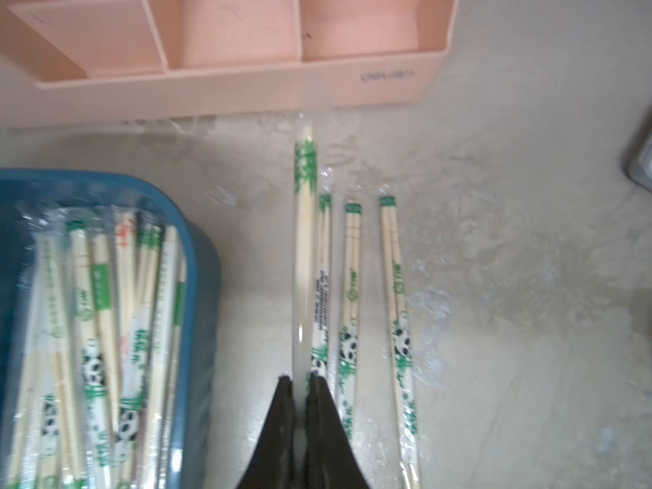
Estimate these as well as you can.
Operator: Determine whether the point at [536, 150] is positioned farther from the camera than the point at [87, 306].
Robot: Yes.
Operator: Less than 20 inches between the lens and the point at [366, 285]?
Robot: Yes.
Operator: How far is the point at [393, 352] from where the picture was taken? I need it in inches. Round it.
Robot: 7 inches.
